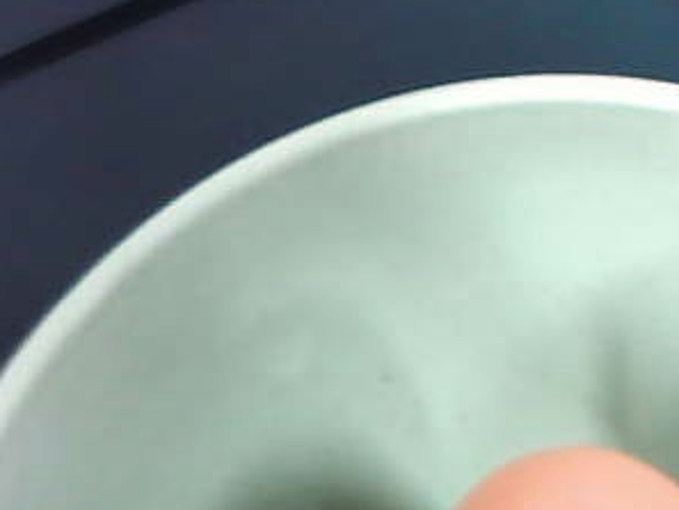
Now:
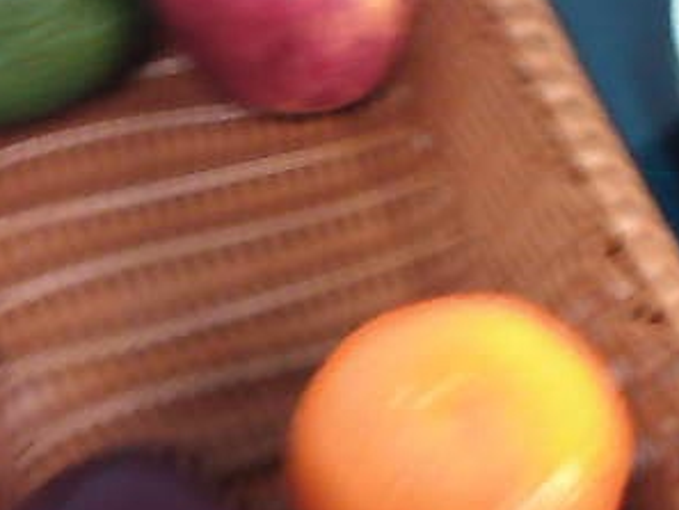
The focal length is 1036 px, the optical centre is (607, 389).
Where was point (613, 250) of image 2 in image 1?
out of view
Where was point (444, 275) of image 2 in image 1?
out of view
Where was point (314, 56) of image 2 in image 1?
out of view
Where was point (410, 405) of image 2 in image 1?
out of view
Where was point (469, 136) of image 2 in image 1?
out of view
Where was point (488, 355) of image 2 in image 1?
out of view
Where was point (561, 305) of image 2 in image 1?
out of view
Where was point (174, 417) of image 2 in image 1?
out of view
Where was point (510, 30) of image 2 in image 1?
out of view
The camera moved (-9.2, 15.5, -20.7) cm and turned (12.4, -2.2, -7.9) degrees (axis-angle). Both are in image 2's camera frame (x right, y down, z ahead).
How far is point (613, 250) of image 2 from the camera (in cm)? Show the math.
Match in image 1: out of view, so can't triangulate
Depth by eye ≈ 26.2 cm
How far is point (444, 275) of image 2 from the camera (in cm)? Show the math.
Match in image 1: out of view, so can't triangulate
Depth by eye ≈ 30.6 cm
